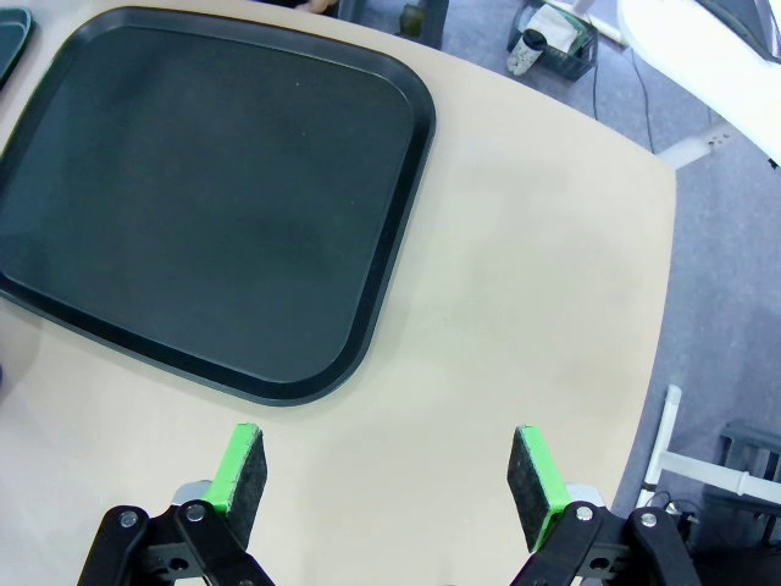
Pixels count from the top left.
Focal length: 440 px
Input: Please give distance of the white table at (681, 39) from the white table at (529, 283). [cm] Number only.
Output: 39.6
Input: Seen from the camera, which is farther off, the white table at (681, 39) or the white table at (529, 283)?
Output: white table at (681, 39)
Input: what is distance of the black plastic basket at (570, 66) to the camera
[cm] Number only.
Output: 123.8
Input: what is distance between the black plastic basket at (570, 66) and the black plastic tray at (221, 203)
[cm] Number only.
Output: 138.9
